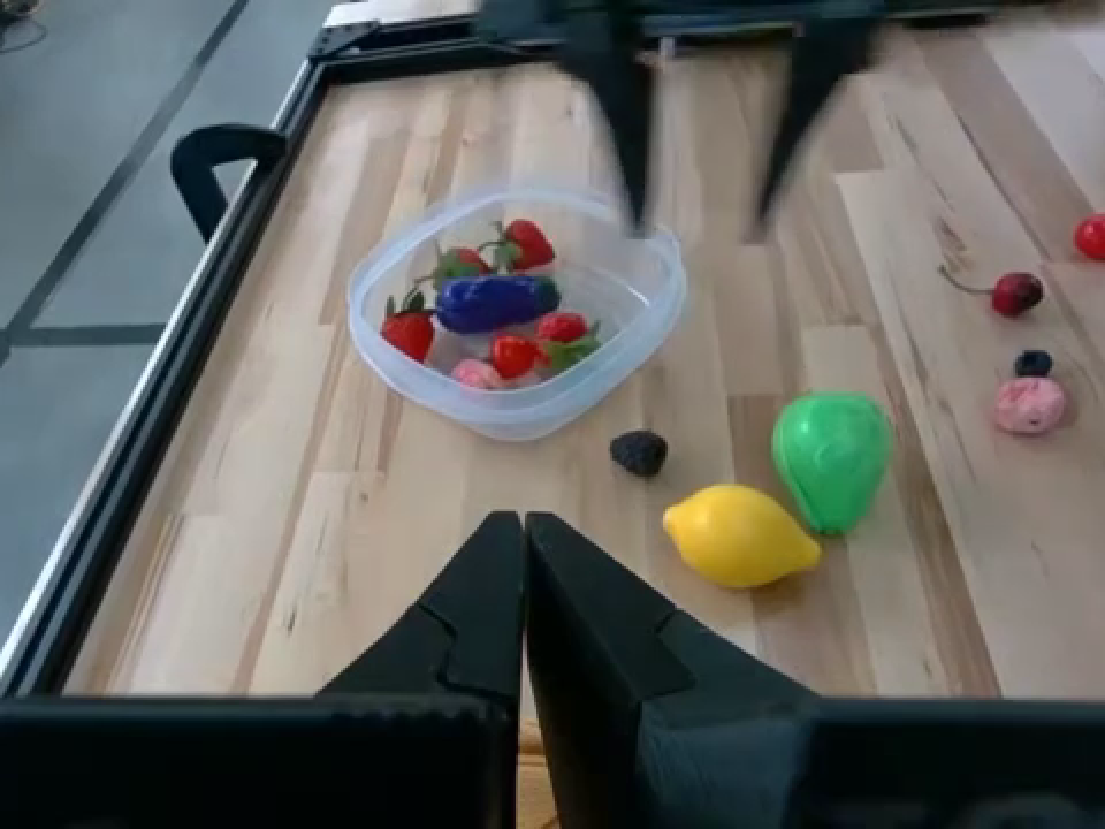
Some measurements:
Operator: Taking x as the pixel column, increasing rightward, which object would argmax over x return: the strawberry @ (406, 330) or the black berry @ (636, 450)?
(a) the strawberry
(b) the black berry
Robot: b
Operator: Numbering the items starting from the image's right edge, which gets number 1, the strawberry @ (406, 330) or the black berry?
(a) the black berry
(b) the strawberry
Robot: a
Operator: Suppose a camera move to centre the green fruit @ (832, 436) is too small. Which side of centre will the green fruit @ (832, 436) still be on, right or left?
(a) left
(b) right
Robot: b
